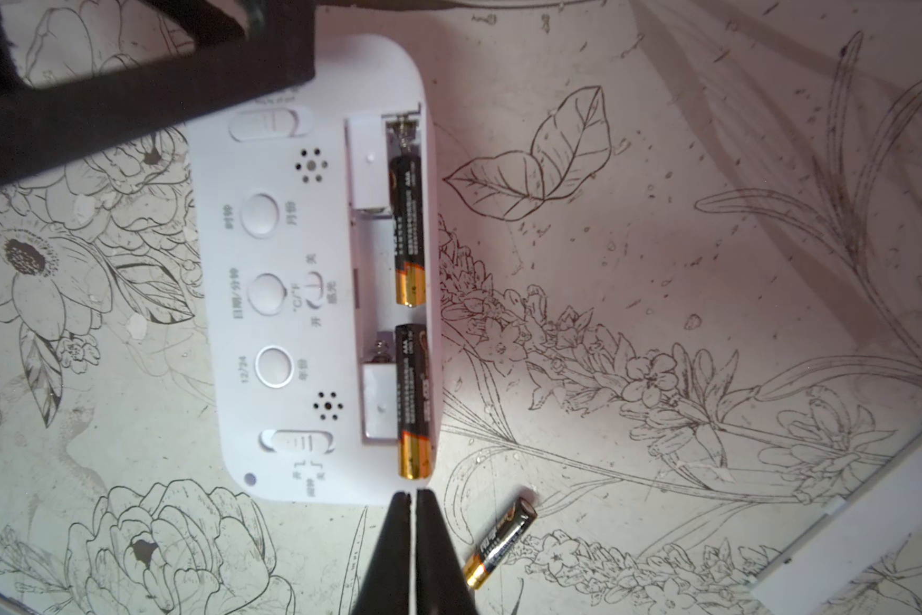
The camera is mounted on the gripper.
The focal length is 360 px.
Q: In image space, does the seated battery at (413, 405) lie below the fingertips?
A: no
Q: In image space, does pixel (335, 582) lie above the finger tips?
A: no
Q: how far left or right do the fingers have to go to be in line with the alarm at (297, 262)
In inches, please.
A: 1.4 inches left
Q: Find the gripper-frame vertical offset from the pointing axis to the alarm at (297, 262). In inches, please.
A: 2.0 inches up
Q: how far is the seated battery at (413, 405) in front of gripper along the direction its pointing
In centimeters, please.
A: 2.6 centimeters
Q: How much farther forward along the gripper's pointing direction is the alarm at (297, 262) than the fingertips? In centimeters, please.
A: 4.2 centimeters
